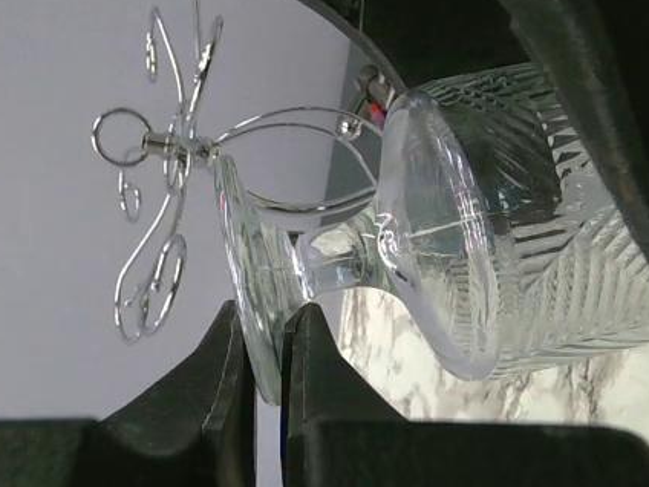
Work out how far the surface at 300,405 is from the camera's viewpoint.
8.4 cm
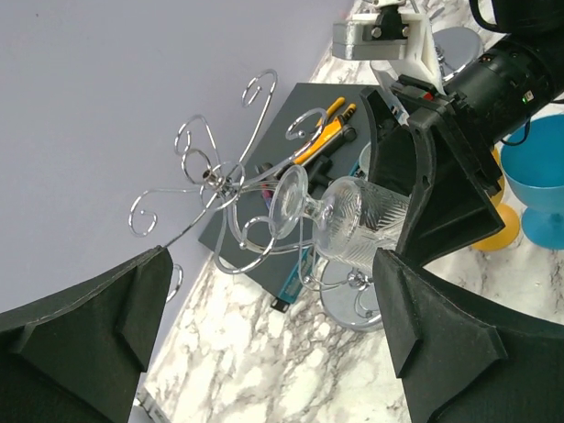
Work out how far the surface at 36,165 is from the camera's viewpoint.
58.7 cm
